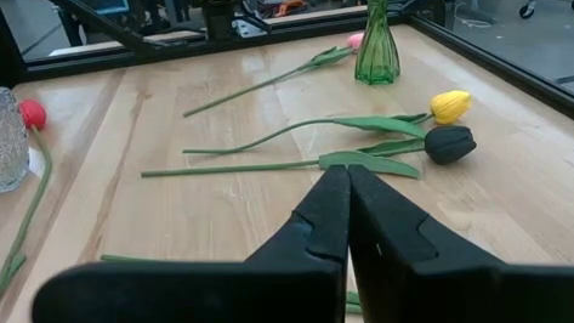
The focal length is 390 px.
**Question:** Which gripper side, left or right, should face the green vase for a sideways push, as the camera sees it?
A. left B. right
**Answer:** B

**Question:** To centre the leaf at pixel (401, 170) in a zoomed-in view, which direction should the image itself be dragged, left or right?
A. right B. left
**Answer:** B

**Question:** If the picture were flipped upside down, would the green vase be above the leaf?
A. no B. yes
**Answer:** A

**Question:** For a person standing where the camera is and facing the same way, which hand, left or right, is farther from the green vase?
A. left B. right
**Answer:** A

